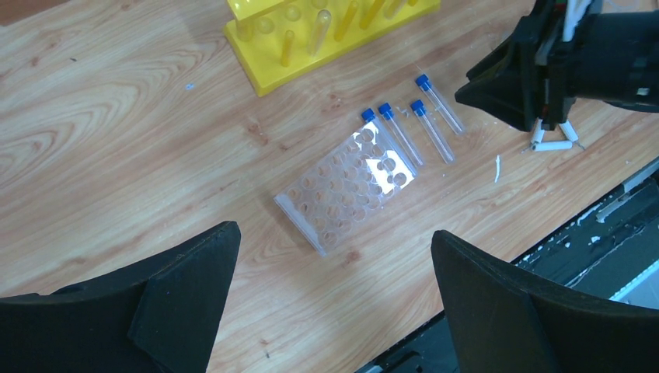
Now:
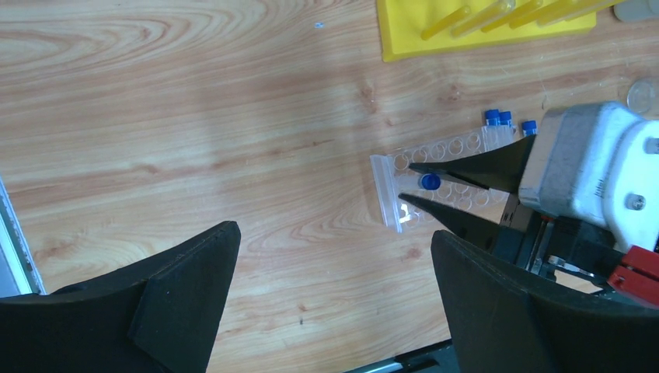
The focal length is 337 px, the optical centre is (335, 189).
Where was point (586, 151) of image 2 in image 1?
moved
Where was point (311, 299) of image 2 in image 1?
[269, 331]
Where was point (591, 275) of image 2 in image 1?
moved
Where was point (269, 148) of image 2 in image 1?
[181, 207]
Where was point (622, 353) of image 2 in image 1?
on the gripper
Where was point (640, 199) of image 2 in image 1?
moved
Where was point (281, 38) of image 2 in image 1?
[159, 109]
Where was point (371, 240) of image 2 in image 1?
[306, 258]
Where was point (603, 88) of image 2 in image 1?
[476, 49]
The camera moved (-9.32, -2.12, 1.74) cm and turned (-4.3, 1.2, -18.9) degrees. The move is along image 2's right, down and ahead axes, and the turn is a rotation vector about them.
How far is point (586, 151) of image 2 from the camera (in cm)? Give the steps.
In image 1: it moved, so can't triangulate
Depth: about 15.3 cm
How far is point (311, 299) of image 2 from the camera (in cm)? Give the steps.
In image 1: (269, 331)
Lens distortion: small
Corrected for the turn = (269, 331) rotated by (4.3, -1.2, 18.9) degrees = (226, 274)
Shift in x = 226 - 311 = -85 px
Pixels from centre = 226 - 335 = -109 px
Depth = (focal length * move right - pixels from centre * move ahead) / shift = (337 * (-9.32) - (-109) * 1.74) / (-85) = (-3140.84 - (-189.66)) / (-85) = -2951.18 / (-85) = 34.7 cm
